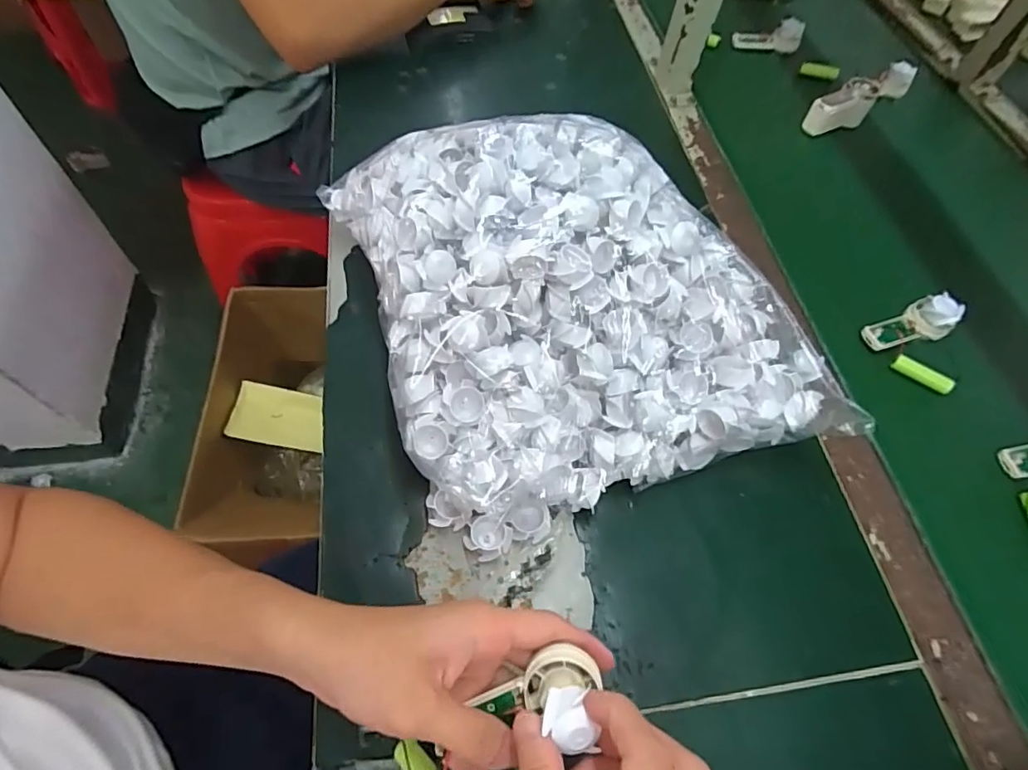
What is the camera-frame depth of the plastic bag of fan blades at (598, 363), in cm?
42.4
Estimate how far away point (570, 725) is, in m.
0.239
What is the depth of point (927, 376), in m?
0.481
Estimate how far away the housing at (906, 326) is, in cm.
49.6
